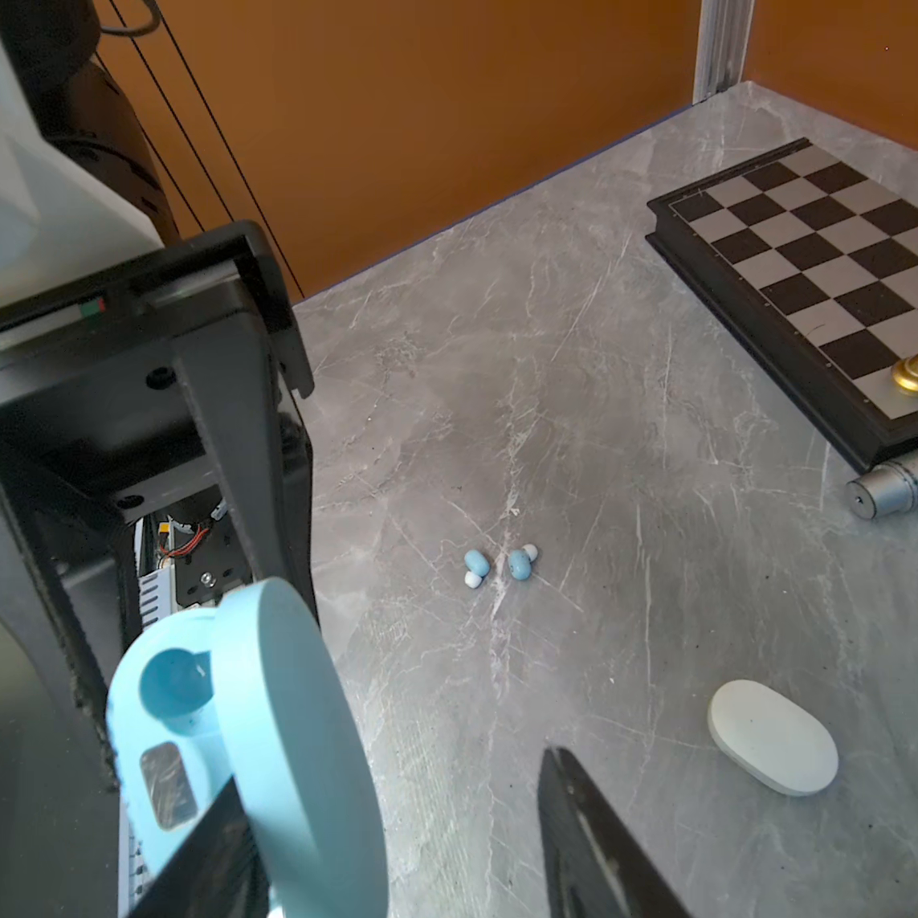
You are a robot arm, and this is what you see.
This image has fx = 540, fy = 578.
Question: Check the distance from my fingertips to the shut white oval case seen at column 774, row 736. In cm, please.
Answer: 28.6

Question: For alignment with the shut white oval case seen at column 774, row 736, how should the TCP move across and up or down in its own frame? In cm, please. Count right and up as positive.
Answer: 19.6, -16.1

